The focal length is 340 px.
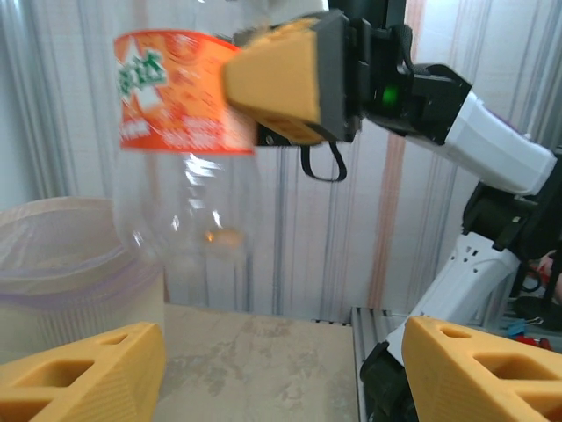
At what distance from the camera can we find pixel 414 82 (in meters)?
0.264

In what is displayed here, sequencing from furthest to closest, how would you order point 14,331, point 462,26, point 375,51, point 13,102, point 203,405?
point 13,102 > point 462,26 > point 203,405 > point 14,331 > point 375,51

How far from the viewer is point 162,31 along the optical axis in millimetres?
115

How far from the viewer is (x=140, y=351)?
0.081 meters

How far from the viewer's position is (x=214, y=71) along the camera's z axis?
124 millimetres

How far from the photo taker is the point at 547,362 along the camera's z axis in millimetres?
65

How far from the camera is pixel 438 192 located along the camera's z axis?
691mm

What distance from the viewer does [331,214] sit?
739 mm

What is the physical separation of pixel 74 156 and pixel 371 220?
68.9 centimetres

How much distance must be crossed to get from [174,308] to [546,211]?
712 mm

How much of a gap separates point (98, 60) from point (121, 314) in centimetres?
55.0

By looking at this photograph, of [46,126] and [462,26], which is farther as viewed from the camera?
[46,126]

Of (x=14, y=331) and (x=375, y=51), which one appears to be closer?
(x=375, y=51)

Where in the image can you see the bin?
(61, 264)

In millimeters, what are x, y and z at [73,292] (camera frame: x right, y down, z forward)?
(-217, 89, 361)

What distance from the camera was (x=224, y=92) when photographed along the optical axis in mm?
129

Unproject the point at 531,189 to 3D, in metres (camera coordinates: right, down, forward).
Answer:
(0.284, -0.022, 0.378)

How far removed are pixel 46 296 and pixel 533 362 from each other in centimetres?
41.0
